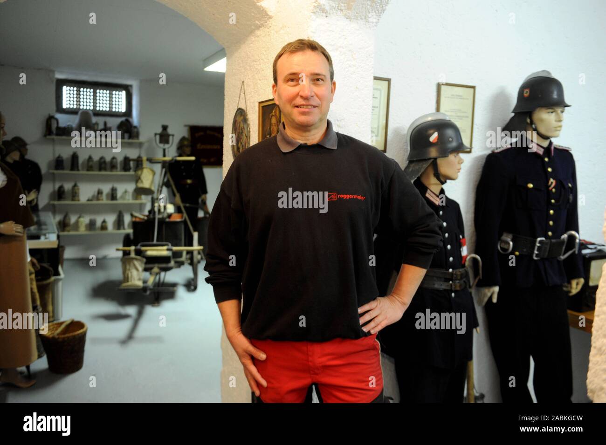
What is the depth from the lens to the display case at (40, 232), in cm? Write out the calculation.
Edge pixels: (42, 211), (42, 248)
True span across the view ≈ 32.5 cm
Span in the image = 248 - 211 = 37 px
Focal length ≈ 480 px
Distance = focal length · true span / span in the image = 480 · 32.5 / 37 = 421.6 cm
